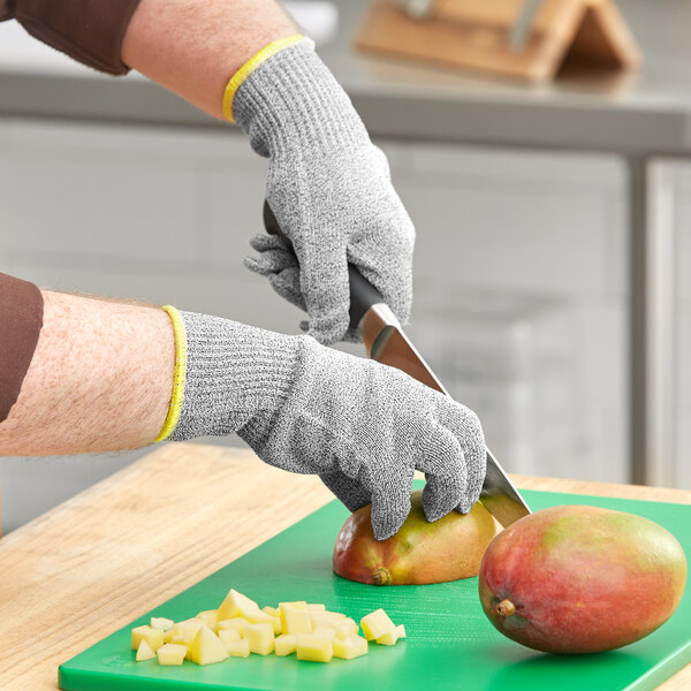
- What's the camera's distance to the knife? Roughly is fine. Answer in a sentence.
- I'd say 5 ft.
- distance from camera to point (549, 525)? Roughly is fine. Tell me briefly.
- About 4 ft from the camera.
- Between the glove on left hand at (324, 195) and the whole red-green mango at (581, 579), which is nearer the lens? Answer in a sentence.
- The whole red-green mango is nearer.
